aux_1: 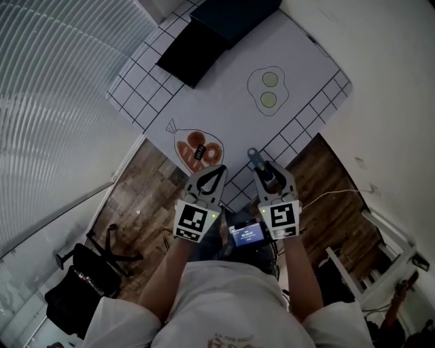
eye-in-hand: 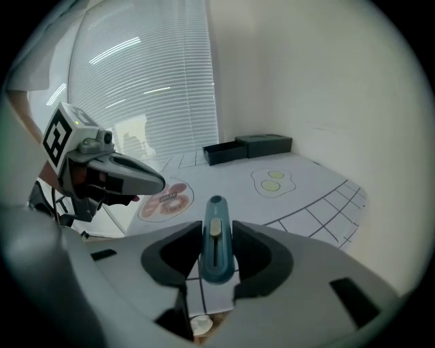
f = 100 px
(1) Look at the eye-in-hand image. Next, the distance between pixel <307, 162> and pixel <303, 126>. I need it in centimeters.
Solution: About 14.8 centimetres.
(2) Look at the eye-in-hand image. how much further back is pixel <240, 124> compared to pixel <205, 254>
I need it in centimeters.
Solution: Pixel <240, 124> is farther by 47.4 centimetres.
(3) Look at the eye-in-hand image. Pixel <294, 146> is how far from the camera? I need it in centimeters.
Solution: Roughly 39.0 centimetres from the viewpoint.
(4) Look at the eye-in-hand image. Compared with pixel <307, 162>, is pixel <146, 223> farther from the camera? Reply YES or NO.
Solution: NO
